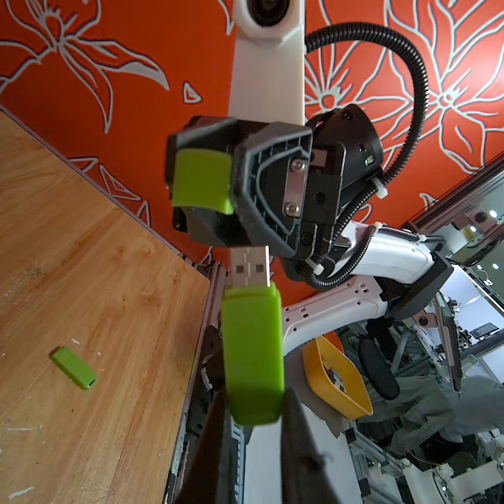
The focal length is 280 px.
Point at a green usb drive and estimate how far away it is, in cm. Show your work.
Location: (67, 361)
Opposite edges: (56, 350), (93, 385)
Size in the image = √((93 − 56)² + (385 − 350)²) = 51 px
True size ≈ 5.9 cm
Distance = focal length × true size ÷ size in the image = 280 × 5.9 ÷ 51 = 32.4 cm
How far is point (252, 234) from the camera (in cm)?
13.2
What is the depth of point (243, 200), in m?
0.110
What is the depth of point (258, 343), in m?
0.084
